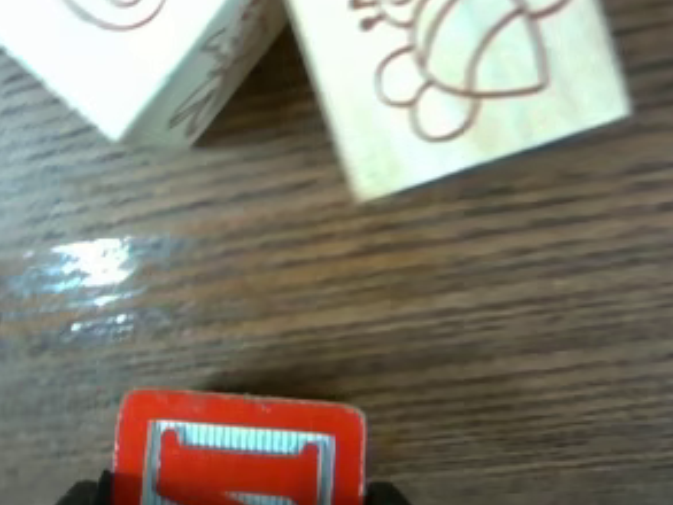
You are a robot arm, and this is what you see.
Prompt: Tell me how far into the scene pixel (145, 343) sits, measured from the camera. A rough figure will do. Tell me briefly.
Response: Its depth is about 12 cm.

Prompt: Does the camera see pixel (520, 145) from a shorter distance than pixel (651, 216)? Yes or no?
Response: Yes

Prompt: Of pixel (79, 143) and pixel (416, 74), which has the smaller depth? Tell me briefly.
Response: The nearer one is pixel (416, 74).

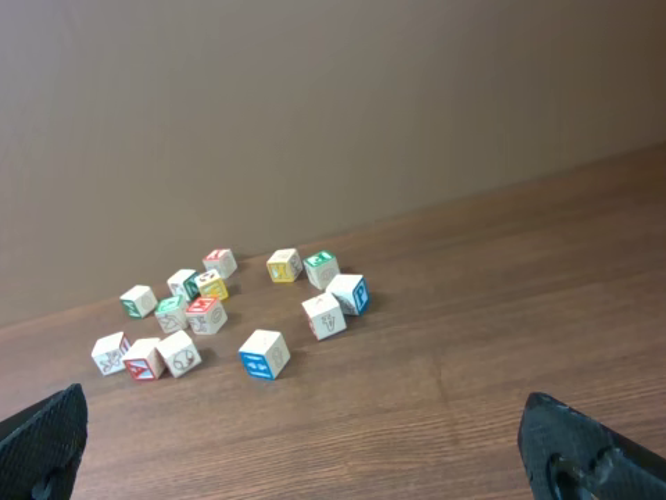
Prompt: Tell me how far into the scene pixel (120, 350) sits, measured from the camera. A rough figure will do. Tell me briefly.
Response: Its depth is about 46 cm.

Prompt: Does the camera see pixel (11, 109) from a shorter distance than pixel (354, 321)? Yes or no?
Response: No

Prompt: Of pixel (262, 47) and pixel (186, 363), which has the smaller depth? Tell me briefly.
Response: The nearer one is pixel (186, 363).

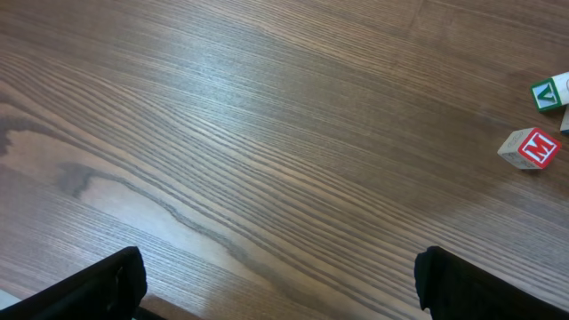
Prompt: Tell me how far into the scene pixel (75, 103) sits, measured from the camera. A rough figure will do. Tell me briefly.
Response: Its depth is about 36 cm.

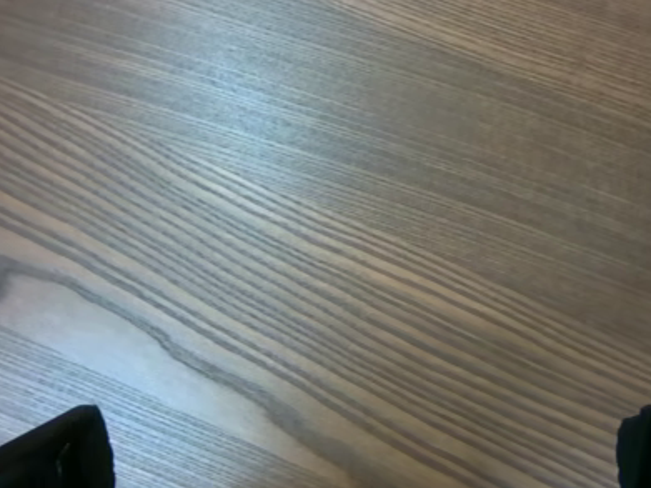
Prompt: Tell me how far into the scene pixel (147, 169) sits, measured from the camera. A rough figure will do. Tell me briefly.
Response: Its depth is about 36 cm.

